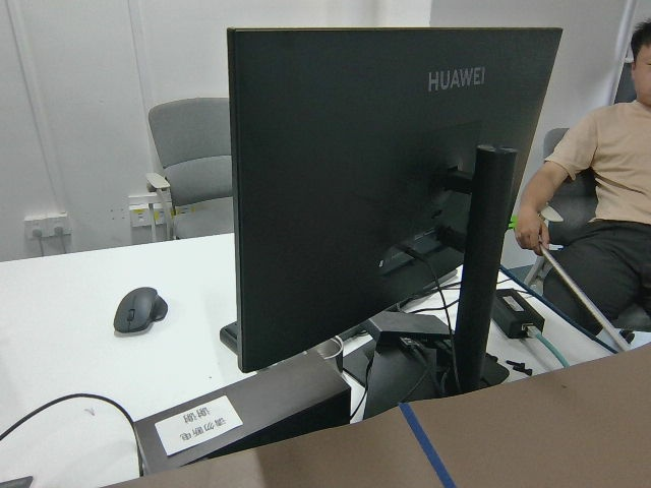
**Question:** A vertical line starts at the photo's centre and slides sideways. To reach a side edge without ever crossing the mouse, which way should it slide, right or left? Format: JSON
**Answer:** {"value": "right"}

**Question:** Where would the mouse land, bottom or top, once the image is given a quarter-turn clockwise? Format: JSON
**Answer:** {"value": "top"}

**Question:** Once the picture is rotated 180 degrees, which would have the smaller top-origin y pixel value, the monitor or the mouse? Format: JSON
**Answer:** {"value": "the mouse"}

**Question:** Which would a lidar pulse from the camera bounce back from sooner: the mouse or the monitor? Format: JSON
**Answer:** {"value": "the monitor"}

